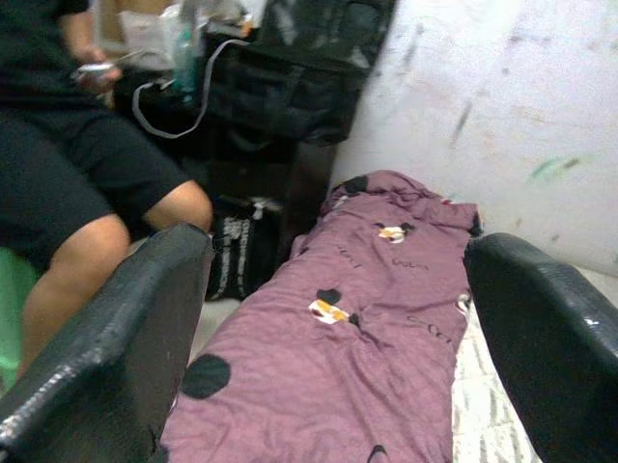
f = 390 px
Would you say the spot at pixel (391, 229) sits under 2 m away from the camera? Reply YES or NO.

YES

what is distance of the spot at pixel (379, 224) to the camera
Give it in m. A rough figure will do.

1.15 m, roughly.

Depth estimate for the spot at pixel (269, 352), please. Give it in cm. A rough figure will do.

Around 65 cm.

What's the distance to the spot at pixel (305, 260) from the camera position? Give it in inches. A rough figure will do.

37 in.

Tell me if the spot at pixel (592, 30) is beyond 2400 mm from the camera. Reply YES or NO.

NO

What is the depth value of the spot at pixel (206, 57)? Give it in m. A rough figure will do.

Its depth is about 1.08 m.

